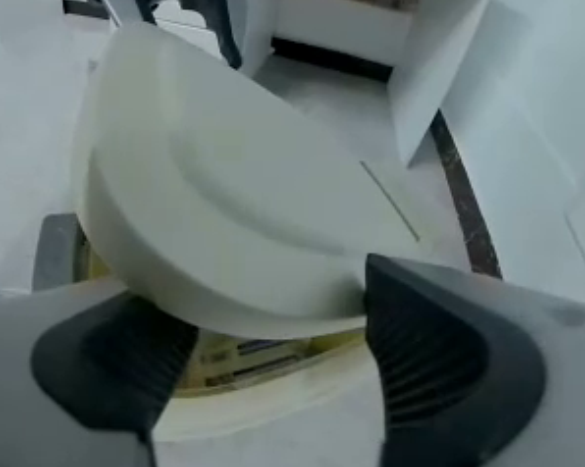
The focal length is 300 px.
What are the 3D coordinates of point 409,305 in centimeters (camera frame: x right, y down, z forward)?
(3.1, 2.0, 8.1)

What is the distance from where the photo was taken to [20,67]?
870 mm

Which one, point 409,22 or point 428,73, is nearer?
point 428,73

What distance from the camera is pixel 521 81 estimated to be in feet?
1.808

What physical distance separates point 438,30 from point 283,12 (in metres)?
0.704

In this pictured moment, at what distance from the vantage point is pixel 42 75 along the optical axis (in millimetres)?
881

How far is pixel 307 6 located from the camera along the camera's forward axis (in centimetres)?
98.5

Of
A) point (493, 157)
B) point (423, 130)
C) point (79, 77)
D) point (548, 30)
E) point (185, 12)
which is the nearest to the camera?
point (548, 30)

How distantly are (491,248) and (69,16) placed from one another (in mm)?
2243

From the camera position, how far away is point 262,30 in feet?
3.094

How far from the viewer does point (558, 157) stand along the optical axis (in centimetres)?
45.8

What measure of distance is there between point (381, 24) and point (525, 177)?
2.931 feet

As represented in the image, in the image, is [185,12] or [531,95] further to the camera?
[185,12]

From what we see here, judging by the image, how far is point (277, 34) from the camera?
111.1cm

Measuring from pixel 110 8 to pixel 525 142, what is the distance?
2.551 feet

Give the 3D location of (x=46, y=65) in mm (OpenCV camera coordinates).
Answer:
(-1098, -628, 913)

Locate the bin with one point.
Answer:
(258, 397)

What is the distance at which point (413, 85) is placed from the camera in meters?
0.863
